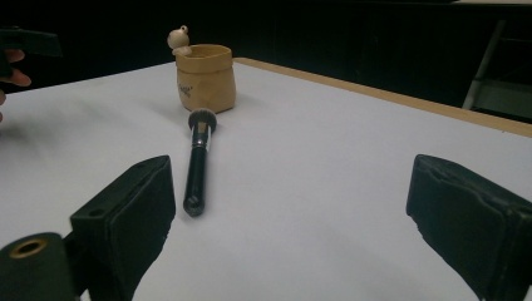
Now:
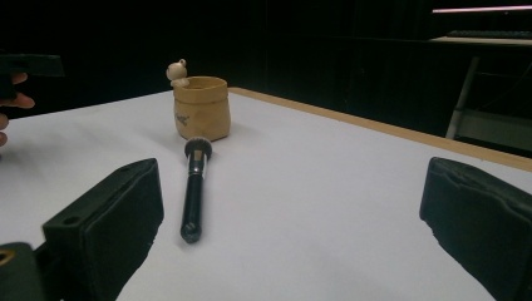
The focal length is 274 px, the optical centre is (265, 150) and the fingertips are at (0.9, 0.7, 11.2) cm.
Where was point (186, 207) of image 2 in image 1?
[189, 180]
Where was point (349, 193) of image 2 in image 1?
[357, 167]
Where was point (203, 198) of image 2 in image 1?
[207, 171]
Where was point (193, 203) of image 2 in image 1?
[196, 176]
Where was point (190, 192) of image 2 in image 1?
[193, 165]
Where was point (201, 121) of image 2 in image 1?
[205, 91]
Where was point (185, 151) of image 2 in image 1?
[188, 123]
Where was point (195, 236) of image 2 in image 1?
[198, 210]
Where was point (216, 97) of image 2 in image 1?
[220, 66]
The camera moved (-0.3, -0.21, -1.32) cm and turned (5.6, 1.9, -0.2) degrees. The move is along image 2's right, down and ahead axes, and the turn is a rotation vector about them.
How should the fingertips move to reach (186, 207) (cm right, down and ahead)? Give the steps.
Match in image 1: (189, 180)
Lens distortion: small
With the camera's turn undone = (189, 180) rotated by (-5.6, -1.9, 0.2) degrees = (178, 208)
Shift in x = 178 − 186 = -8 px, too small to triangulate
Depth ≈ 22.8 cm
Right of the camera = (x − centre x) × depth ÷ focal length = (186 − 265) × 22.8 ÷ 274 = -6.6 cm
Down from the camera = (y − centre y) × depth ÷ focal length = (207 − 150) × 22.8 ÷ 274 = 4.7 cm
From the fingertips = (right, down, depth) − fingertips = (-6.6, 4.7, 22.8) − (0.9, 0.7, 11.2) = (-7.5, 4.0, 11.6) cm
If I closed now, would that point be between the fingertips? no
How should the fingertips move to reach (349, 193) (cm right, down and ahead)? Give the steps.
Match in image 1: (357, 167)
Lens distortion: small
With the camera's turn undone = (357, 167) rotated by (-5.6, -1.9, 0.2) degrees = (348, 194)
Shift in x = 348 − 349 = -1 px, too small to triangulate
Depth ≈ 27.4 cm
Right of the camera = (x − centre x) × depth ÷ focal length = (349 − 265) × 27.4 ÷ 274 = 8.4 cm
Down from the camera = (y − centre y) × depth ÷ focal length = (193 − 150) × 27.4 ÷ 274 = 4.3 cm
From the fingertips = (right, down, depth) − fingertips = (8.4, 4.3, 27.4) − (0.9, 0.7, 11.2) = (7.5, 3.6, 16.2) cm
If I closed now, would that point be between the fingertips? no
